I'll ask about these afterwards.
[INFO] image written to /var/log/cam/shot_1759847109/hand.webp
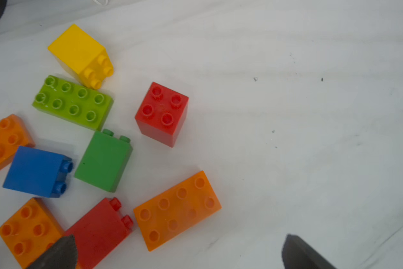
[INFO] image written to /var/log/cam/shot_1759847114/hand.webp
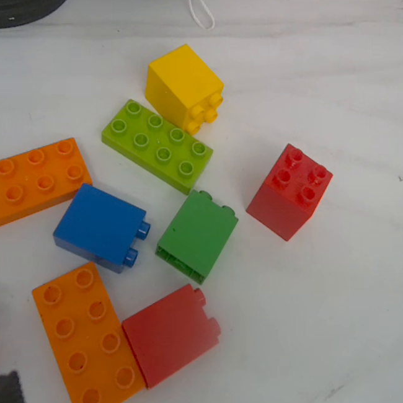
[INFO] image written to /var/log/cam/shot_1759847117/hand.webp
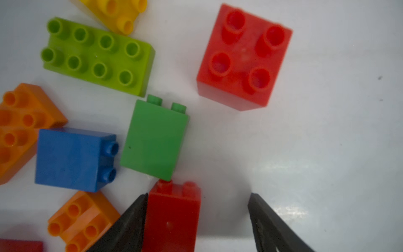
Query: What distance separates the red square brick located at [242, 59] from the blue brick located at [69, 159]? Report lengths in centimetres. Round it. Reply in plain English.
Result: The actual distance between the red square brick located at [242, 59] and the blue brick located at [69, 159] is close to 11 cm.
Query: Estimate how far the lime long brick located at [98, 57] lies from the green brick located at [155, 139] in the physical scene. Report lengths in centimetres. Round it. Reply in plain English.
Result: A string stretched from the green brick located at [155, 139] to the lime long brick located at [98, 57] would measure 6 cm.
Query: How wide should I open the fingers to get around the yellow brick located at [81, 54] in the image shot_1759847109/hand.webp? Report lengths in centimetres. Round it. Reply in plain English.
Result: A grasp on the yellow brick located at [81, 54] in the image shot_1759847109/hand.webp requires a jaw opening of about 3 cm.
